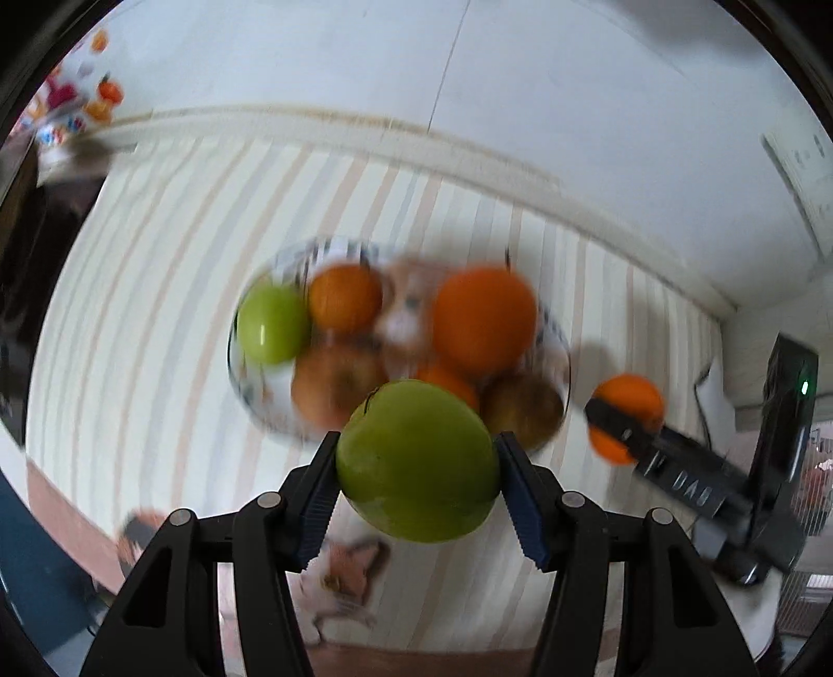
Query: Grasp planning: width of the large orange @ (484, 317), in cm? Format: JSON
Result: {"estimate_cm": 7.1}
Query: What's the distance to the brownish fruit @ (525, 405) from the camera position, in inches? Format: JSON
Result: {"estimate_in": 7.9}
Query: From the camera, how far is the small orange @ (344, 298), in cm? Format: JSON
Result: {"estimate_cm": 20.0}
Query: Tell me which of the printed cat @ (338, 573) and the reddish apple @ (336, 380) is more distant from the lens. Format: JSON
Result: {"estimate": "printed cat"}
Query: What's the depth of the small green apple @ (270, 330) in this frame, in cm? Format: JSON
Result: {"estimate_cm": 18.5}
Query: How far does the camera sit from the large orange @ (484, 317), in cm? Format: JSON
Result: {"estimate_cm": 19.3}
